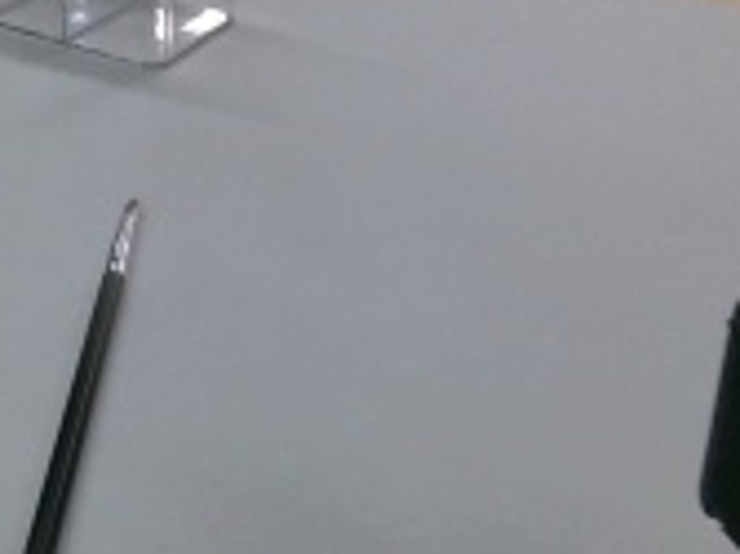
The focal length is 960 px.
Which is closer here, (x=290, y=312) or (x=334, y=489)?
(x=334, y=489)

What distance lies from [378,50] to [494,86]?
45 millimetres

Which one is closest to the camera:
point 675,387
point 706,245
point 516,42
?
point 675,387

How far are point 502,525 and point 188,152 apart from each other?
15.4 centimetres

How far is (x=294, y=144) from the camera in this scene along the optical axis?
1.005 feet

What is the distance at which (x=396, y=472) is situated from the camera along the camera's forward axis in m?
0.206

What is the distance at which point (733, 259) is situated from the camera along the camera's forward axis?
0.928 feet

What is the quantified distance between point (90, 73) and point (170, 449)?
0.179m

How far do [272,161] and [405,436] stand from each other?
0.114 meters

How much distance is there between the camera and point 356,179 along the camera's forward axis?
294 millimetres

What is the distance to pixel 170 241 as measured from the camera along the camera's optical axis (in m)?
0.259

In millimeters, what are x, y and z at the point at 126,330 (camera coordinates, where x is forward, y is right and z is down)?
(228, -59, 13)

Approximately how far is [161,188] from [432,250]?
0.079 meters

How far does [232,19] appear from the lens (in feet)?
1.236

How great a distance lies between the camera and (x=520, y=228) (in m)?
0.284

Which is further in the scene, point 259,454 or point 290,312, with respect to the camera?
point 290,312

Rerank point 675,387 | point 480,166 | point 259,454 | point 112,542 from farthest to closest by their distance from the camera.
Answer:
point 480,166, point 675,387, point 259,454, point 112,542

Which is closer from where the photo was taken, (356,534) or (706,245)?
(356,534)

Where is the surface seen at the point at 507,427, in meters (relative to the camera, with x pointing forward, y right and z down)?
(0.221, 0.028, 0.033)

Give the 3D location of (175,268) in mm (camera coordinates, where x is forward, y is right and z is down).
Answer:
(250, -51, -2)

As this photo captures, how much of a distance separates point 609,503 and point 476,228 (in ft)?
0.313

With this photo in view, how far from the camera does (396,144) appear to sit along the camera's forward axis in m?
0.313

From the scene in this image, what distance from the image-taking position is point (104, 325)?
8.81 inches
